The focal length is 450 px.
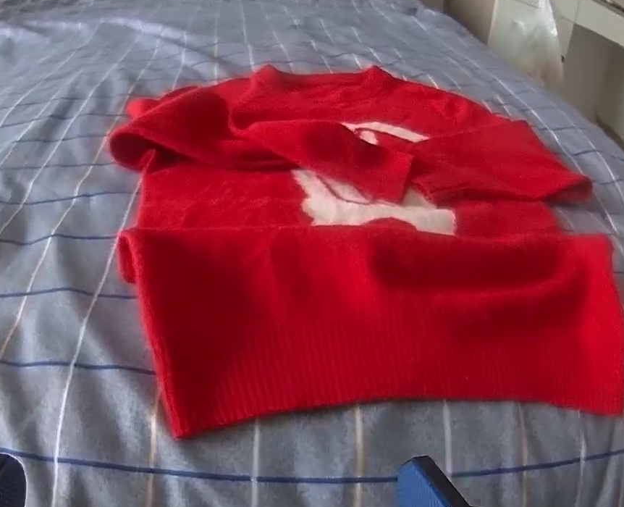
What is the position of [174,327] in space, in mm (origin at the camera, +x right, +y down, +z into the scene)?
(-66, 35, 204)

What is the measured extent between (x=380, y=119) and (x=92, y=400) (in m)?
0.377

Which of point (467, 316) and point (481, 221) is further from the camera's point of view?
point (481, 221)

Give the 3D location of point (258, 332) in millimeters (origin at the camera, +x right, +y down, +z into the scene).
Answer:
(-26, 39, 219)

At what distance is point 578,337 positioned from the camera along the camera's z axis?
0.830 ft

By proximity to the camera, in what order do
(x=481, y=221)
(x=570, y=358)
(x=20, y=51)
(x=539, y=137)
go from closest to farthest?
(x=570, y=358), (x=481, y=221), (x=539, y=137), (x=20, y=51)

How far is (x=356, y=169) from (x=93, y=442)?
0.869 feet

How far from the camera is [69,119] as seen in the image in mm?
410

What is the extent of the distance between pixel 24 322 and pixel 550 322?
0.322m

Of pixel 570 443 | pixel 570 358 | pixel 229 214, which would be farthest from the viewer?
pixel 229 214

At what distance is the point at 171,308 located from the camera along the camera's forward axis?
8.20 inches

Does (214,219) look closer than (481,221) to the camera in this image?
Yes

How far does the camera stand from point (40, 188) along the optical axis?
0.319 meters

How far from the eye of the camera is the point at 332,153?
345 millimetres

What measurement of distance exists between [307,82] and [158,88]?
0.569 ft

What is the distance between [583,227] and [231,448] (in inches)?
15.06

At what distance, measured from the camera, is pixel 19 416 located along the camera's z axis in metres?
0.180

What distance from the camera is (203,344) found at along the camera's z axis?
20.7 cm

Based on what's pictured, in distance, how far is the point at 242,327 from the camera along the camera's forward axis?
0.220 meters

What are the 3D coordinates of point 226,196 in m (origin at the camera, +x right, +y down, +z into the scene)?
(-0.059, -0.041, 0.312)

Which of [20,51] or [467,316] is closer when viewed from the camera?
[467,316]

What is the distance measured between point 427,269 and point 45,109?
0.441 meters

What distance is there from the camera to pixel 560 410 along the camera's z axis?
0.221 metres
